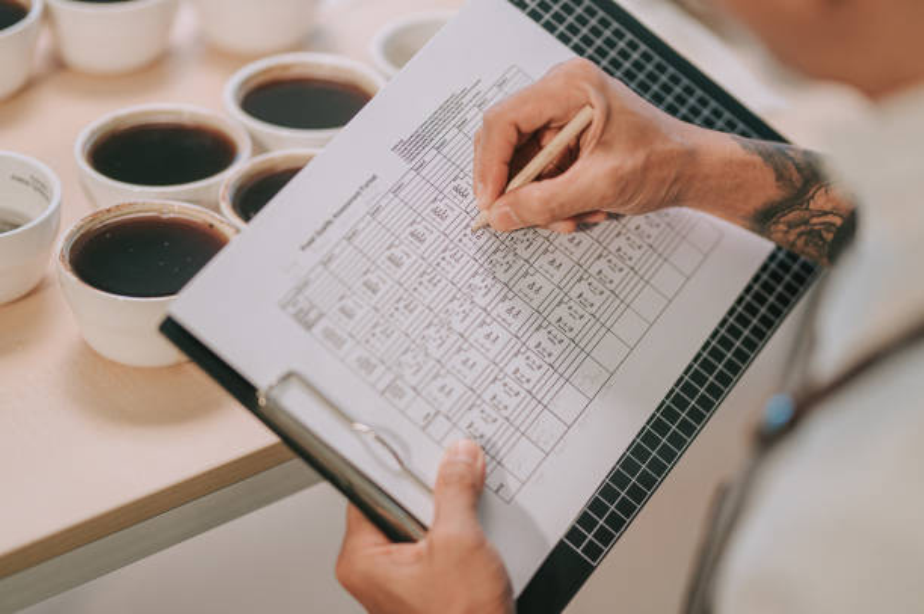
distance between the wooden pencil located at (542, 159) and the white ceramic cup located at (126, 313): 8.9 inches.
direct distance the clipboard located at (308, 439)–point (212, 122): 10.2 inches.
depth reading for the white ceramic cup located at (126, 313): 28.1 inches.
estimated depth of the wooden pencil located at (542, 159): 28.7 inches.
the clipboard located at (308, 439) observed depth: 26.1 inches.
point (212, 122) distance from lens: 33.2 inches.
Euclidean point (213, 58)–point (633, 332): 14.8 inches.
